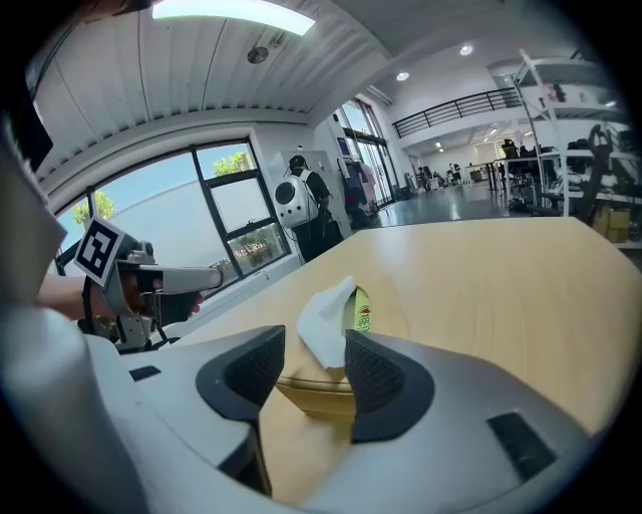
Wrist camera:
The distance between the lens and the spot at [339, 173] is 276.2 cm.
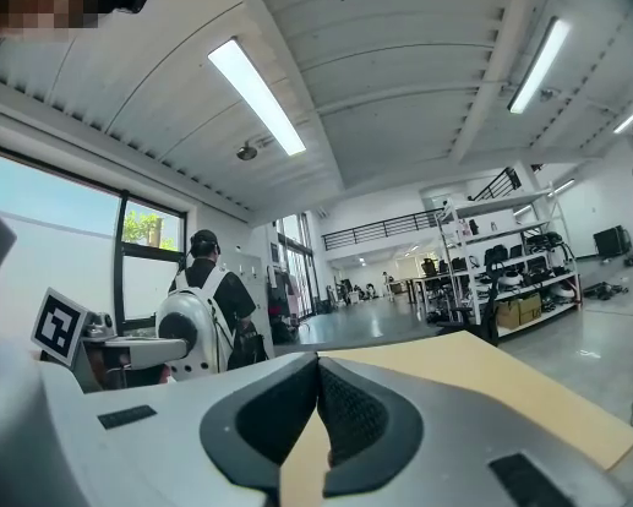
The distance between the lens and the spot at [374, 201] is 475.5 cm.
